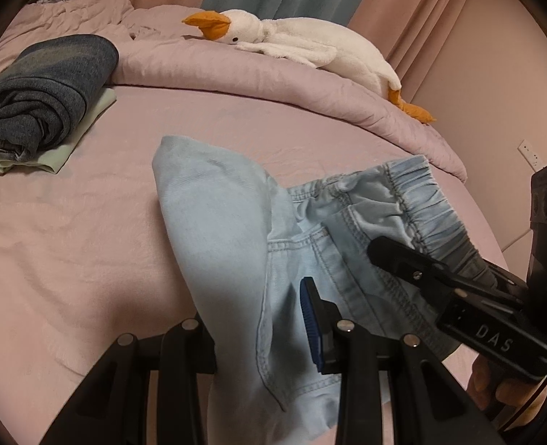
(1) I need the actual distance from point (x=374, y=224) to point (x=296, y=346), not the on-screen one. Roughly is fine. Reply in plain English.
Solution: That's roughly 10 centimeters.
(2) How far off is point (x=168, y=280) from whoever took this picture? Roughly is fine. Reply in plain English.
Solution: It's about 14 centimeters away.
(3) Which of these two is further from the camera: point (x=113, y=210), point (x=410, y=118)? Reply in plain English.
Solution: I think point (x=410, y=118).
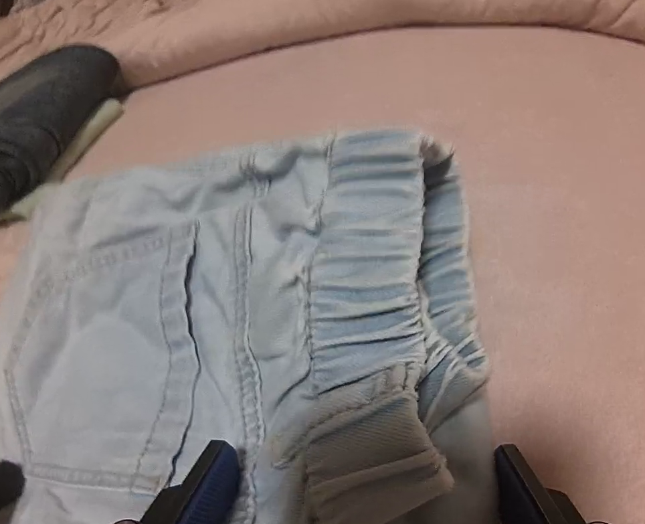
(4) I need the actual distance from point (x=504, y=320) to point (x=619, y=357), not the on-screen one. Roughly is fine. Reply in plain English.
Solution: That's roughly 4 centimeters.
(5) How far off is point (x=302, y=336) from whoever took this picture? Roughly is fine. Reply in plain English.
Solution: It's about 10 centimeters away.
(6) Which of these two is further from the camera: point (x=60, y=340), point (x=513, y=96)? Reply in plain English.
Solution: I think point (x=513, y=96).
